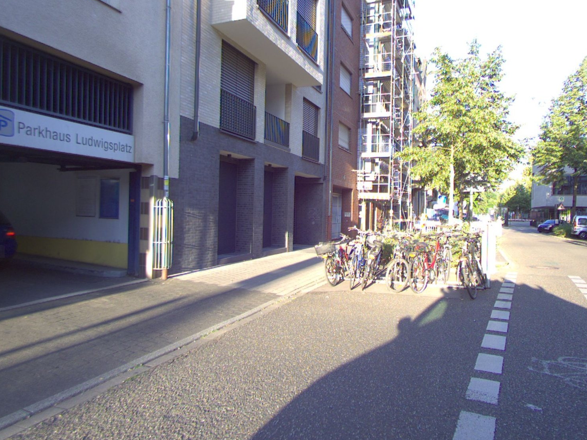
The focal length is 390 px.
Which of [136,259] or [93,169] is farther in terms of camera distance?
[93,169]

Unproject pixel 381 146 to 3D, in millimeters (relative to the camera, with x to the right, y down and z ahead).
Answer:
(4820, -3898, 21194)

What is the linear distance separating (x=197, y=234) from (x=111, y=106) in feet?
10.8

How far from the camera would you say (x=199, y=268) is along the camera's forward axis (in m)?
9.46

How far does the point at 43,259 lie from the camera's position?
9588mm

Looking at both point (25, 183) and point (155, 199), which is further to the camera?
point (25, 183)

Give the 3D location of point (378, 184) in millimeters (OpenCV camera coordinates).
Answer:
(5644, -2229, 25697)

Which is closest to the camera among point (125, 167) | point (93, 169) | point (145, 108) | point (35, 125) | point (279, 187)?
point (35, 125)

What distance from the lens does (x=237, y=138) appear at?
10.8 meters

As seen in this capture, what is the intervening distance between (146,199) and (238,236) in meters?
4.06

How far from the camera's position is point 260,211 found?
12.0 meters

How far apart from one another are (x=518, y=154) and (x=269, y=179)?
14283 mm

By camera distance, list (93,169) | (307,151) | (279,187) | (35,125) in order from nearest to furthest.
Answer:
1. (35,125)
2. (93,169)
3. (279,187)
4. (307,151)

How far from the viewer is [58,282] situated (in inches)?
305

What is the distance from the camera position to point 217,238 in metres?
11.2

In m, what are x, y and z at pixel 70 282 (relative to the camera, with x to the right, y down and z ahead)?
(-4.13, 1.12, 7.69)

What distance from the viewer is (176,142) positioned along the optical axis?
28.6 feet

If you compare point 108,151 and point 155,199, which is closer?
point 108,151

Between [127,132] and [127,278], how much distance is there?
2782 millimetres

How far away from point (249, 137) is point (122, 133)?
460cm

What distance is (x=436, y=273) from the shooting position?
7.84 meters

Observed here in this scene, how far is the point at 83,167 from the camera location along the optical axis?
9.09 metres

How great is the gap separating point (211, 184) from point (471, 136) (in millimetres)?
8115
